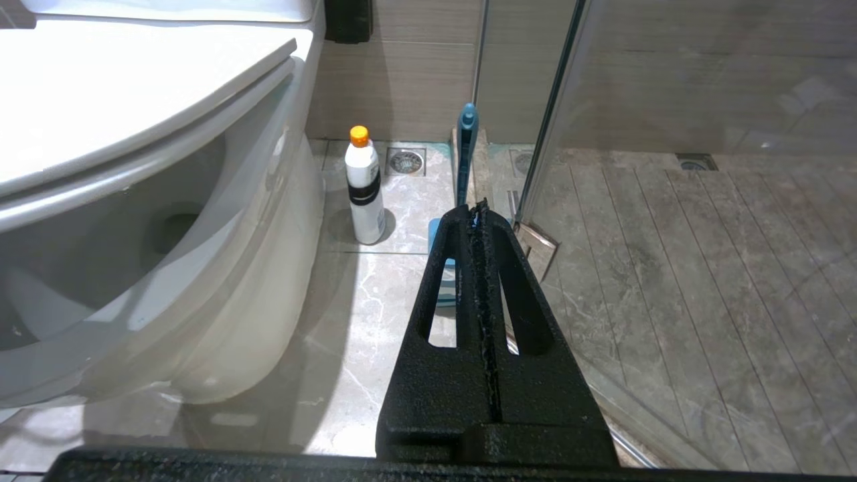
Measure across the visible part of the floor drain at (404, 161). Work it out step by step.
Physical size ~ 8.1 cm
Edge pixels: (387, 161), (424, 162)
Apparent size = sqrt((424 - 387)**2 + (162 - 161)**2) = 37 px
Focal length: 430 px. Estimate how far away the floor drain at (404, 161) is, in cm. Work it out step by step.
Depth = focal length * physical size / apparent size = 430 * 8.1 / 37 = 94.1 cm
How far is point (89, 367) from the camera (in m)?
0.338
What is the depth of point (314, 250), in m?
0.811
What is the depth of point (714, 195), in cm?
35.7
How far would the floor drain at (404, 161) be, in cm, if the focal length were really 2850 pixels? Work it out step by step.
Depth = focal length * physical size / apparent size = 2850 * 8.1 / 37 = 623.9 cm
